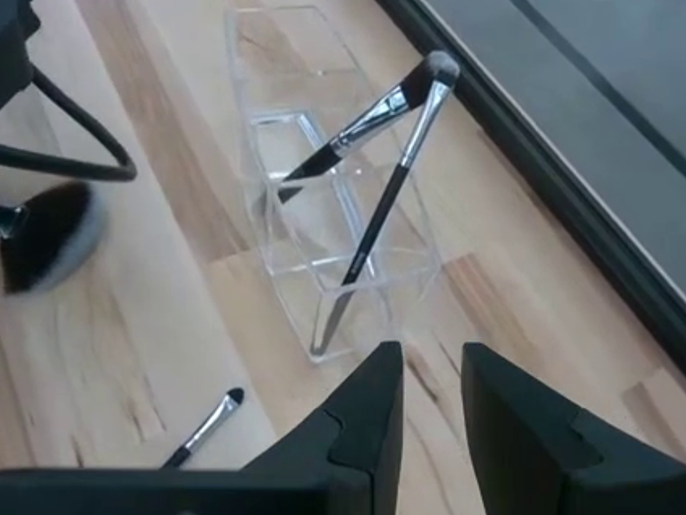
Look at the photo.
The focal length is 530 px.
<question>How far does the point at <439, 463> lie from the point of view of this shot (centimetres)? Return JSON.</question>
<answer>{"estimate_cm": 25.4}</answer>
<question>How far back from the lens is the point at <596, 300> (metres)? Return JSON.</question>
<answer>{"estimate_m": 0.317}</answer>
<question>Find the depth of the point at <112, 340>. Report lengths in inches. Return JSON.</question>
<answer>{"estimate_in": 10.6}</answer>
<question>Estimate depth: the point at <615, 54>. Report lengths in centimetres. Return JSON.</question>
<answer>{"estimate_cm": 191.5}</answer>
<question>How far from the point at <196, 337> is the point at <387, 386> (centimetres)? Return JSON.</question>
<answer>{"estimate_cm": 21.1}</answer>
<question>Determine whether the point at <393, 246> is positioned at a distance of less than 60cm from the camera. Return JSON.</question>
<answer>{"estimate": true}</answer>
